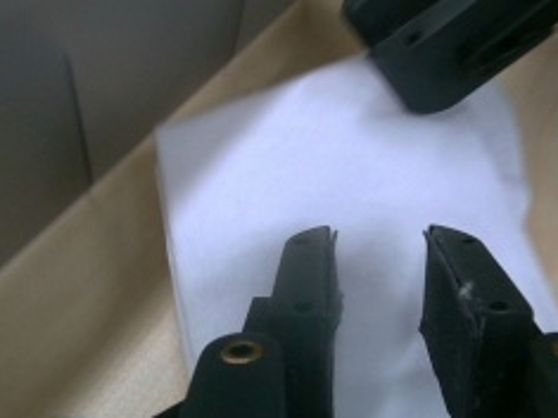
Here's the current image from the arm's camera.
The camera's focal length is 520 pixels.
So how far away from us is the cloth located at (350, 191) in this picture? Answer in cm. 11.1 cm
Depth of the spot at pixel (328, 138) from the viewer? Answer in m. 0.115 m
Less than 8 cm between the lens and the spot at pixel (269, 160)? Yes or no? No
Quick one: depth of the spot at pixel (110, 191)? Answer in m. 0.134 m
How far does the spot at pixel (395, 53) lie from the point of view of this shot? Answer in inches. 4.4 in
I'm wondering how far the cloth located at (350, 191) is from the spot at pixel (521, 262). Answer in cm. 5.1 cm
